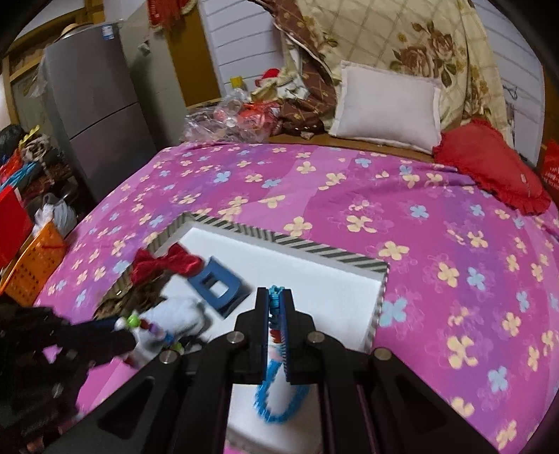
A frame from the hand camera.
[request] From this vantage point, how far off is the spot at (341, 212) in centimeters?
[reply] 34.6 centimetres
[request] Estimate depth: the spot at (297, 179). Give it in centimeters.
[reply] 44.2 centimetres
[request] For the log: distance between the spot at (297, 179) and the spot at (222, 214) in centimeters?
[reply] 17.3 centimetres
